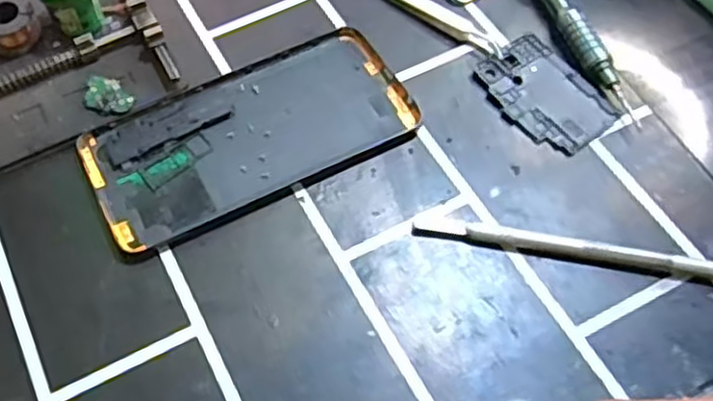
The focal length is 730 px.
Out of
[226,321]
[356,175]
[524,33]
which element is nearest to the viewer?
[226,321]

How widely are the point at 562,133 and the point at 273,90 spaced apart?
145mm

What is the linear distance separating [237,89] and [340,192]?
3.10 inches

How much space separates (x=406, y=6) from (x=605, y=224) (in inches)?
6.06

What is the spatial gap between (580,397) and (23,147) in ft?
0.91

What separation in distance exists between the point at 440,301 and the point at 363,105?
0.354ft

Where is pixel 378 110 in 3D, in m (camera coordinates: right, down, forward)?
(0.009, -0.047, 0.377)

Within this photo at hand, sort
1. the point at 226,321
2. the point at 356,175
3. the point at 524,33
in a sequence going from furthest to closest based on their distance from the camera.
the point at 524,33 → the point at 356,175 → the point at 226,321

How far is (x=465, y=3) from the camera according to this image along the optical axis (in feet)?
1.37

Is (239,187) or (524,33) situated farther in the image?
(524,33)

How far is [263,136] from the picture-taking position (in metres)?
0.36

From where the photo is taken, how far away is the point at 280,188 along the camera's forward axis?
352mm

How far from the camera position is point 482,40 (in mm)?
402

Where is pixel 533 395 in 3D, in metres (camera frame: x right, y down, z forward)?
(0.068, 0.078, 0.317)

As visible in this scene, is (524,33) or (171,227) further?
(524,33)

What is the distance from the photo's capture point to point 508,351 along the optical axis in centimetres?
32.5

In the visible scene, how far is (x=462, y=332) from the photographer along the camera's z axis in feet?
1.07

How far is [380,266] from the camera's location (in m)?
0.34

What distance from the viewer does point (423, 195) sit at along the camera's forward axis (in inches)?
14.04

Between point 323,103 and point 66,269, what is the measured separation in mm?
152

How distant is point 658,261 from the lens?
0.35 metres

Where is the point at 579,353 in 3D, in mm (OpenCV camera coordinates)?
(90, 63, 330)

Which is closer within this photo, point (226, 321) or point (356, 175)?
point (226, 321)
